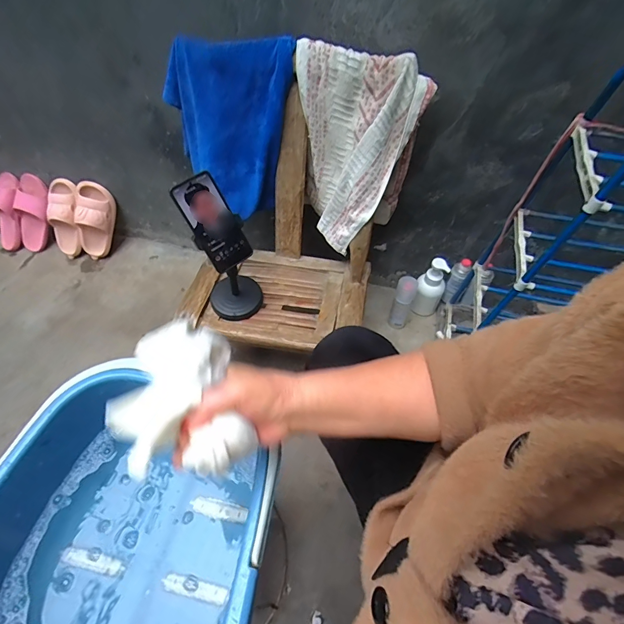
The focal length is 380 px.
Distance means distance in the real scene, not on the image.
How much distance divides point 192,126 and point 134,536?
2.375 feet

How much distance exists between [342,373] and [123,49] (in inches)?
35.13

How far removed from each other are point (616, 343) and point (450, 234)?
88.5 centimetres

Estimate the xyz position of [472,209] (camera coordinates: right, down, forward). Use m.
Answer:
(0.397, -0.253, 0.949)

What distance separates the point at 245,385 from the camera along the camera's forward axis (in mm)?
320

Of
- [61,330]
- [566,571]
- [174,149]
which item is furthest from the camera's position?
[61,330]

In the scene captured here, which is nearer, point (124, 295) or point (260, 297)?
point (260, 297)

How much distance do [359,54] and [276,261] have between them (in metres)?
0.447

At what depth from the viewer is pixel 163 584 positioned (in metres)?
0.478

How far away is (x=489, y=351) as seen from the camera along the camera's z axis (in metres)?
0.346

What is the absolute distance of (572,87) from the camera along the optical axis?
0.721 metres

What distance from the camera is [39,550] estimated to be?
18.53 inches

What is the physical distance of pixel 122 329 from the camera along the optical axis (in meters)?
1.124

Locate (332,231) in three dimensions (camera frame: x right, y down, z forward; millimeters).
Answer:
(46, -180, 865)

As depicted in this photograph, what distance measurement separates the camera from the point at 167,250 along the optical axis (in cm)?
132.8

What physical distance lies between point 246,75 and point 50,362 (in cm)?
87.9

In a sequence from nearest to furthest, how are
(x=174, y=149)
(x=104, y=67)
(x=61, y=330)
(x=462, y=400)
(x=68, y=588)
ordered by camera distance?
(x=462, y=400), (x=68, y=588), (x=104, y=67), (x=174, y=149), (x=61, y=330)

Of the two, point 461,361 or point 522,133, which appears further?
point 522,133

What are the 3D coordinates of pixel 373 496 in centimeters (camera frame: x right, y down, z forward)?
(8.2, 24.4, 50.9)

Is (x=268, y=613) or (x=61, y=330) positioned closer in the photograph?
(x=268, y=613)

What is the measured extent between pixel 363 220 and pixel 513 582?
0.672m

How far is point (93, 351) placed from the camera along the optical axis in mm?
1065

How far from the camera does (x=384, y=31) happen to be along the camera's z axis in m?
0.678
